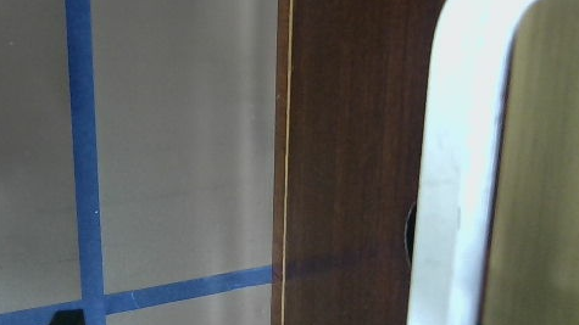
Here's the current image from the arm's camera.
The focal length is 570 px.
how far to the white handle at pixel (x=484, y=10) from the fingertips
4.0 in
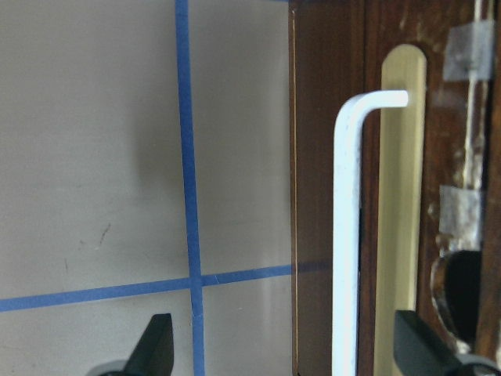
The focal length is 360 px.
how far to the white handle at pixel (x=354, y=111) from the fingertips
3.8 in
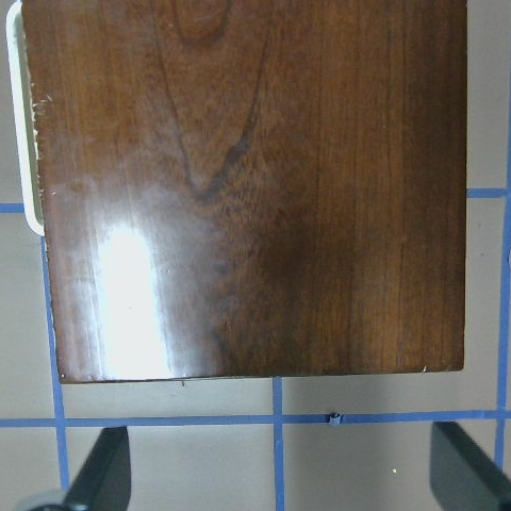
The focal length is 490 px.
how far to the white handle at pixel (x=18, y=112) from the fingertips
11.8 in
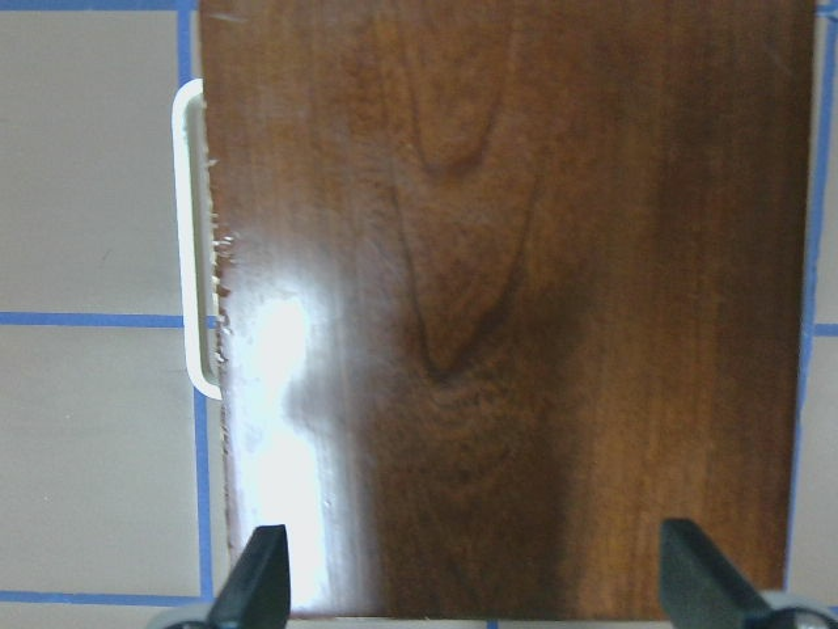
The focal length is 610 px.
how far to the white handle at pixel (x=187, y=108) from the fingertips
10.0 in
